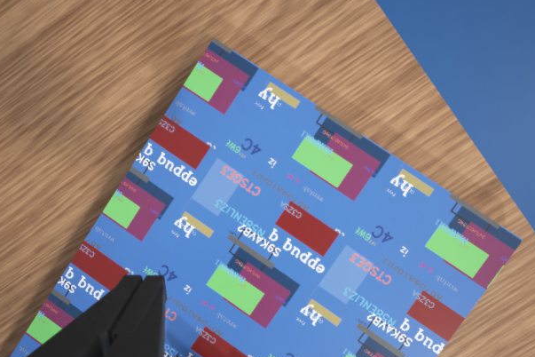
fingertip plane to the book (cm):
3.9
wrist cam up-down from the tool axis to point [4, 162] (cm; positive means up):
2.2
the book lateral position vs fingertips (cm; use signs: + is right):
4.7
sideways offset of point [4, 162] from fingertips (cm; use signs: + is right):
-9.9
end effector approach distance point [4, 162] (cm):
7.9
